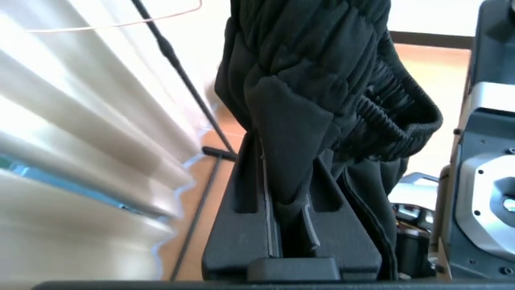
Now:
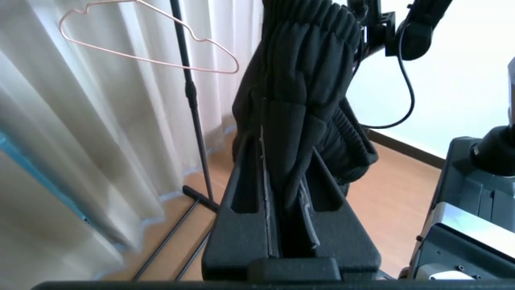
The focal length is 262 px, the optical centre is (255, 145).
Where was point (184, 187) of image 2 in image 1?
[203, 148]
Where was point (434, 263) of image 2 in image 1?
[479, 154]
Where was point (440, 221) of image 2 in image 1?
[479, 106]
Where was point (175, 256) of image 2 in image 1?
[216, 213]
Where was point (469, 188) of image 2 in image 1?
[512, 55]
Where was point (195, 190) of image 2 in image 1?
[214, 148]
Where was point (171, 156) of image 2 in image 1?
[179, 123]
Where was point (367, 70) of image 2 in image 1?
out of view
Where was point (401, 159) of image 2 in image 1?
[419, 50]
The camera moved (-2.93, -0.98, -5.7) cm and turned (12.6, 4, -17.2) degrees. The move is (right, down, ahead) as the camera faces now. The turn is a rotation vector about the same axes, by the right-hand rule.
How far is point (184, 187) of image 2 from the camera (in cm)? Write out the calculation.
Match in image 1: (203, 148)
Lens distortion: small
With the camera's turn undone = (203, 148) rotated by (-12.6, -4, 17.2) degrees = (175, 187)
Parallax in x = 175 - 184 = -9 px, too small to triangulate
Estimated depth ~ 144.9 cm
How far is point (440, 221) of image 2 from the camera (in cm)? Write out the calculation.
Match in image 1: (479, 106)
Lens distortion: small
With the camera's turn undone = (479, 106) rotated by (-12.6, -4, 17.2) degrees = (446, 226)
Parallax in x = 446 - 440 = 6 px, too small to triangulate
Estimated depth ~ 47.6 cm
